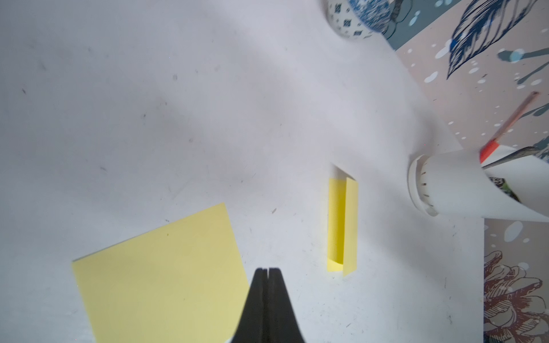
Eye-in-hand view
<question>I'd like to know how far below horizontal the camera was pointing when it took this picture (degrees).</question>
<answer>59</answer>
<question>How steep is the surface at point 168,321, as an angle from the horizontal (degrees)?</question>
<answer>0</answer>
